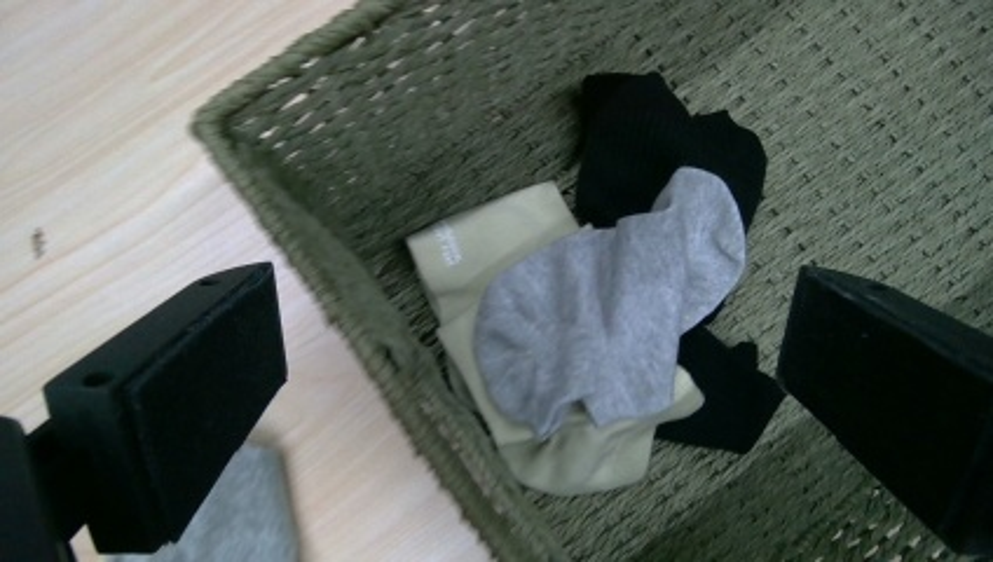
Input: Is the breadth of the grey sock at pixel column 591, row 310 smaller than 50 millimetres?
Output: No.
Input: Check the length of the grey sock at pixel column 591, row 310. I need it in millimetres.
Output: Looks like 121 millimetres.
